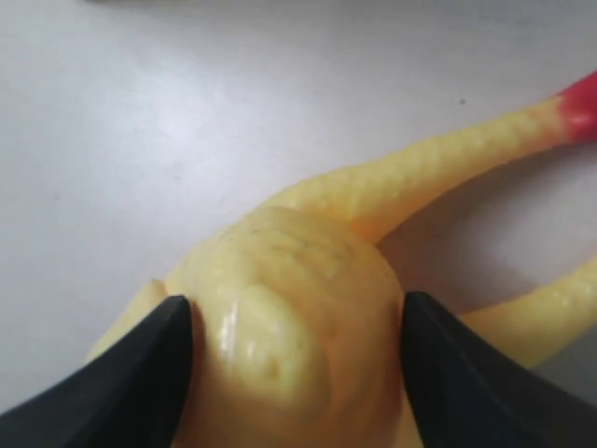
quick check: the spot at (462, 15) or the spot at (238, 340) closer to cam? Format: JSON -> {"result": "spot at (238, 340)"}
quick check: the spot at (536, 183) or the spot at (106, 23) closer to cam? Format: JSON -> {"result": "spot at (536, 183)"}
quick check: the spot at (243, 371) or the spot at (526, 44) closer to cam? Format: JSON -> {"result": "spot at (243, 371)"}
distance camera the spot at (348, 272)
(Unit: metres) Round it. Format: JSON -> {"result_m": 0.10}
